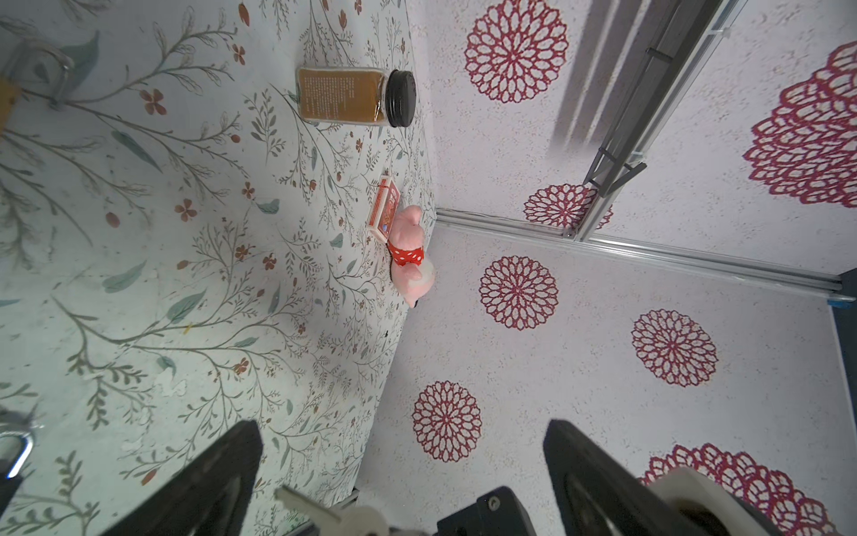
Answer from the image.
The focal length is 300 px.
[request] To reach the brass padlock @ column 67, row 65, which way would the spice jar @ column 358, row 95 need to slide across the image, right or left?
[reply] left
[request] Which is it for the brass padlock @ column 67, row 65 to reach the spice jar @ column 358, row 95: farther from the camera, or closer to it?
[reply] farther
